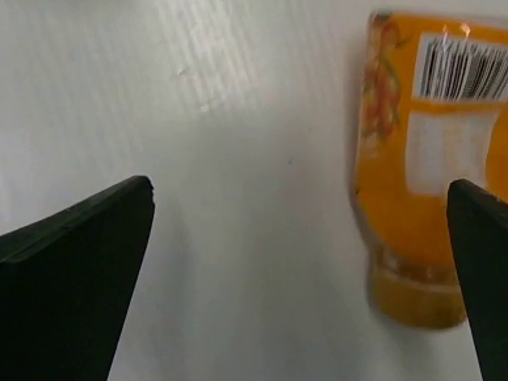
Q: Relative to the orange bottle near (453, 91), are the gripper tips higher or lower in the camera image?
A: Lower.
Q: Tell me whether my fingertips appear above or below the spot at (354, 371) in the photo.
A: Above.
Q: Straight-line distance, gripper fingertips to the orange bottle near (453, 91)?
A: 2.2 inches.
